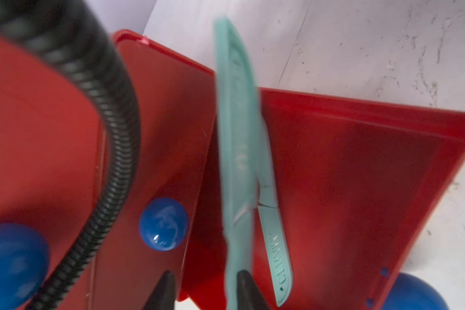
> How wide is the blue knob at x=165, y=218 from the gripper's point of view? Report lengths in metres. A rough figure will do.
About 0.03 m across.
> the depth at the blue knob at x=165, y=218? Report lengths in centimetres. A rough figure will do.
Close to 11 cm.
